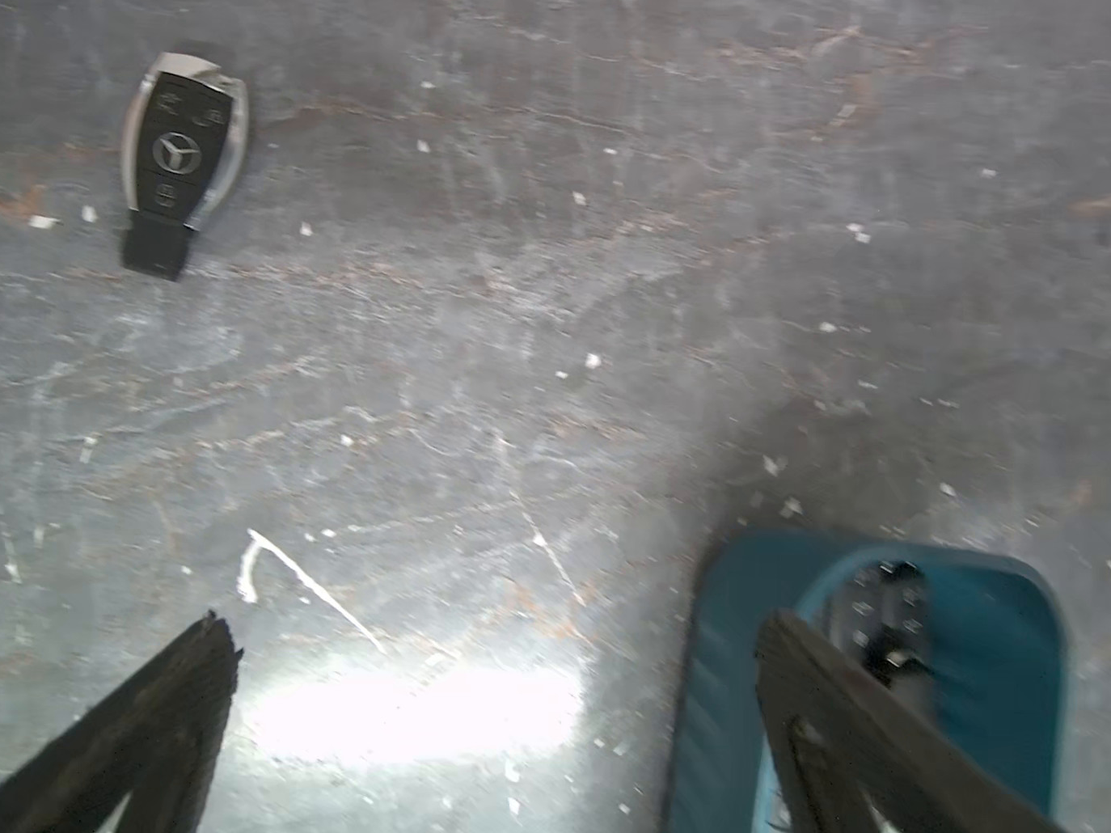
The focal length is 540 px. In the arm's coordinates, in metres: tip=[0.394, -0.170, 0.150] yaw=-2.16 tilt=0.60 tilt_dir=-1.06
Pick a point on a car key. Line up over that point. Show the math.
Car key: at (183, 159)
Where the gripper would land: (398, 500)
Error right in the image: about -0.077 m
Error up in the image: about 0.118 m
Image right, in the arm's axes = (cos(yaw), sin(yaw)) = (cos(-2.16), sin(-2.16)) = (-0.556, -0.831)
Image up, in the arm's axes = (-sin(yaw), cos(yaw)) = (0.831, -0.556)
Move = error right * image right + error up * image up = -0.077 * (-0.556, -0.831) + 0.118 * (0.831, -0.556) = (0.141, -0.002) m
New position = tip + move = (0.394, -0.170) + (0.141, -0.002) = (0.535, -0.172) m
Distance to move = sqrt(0.141^2 + (-0.002)^2) = 0.141 m
Lined up already (within 0.02 m)? 0.141 >= 0.02, so no
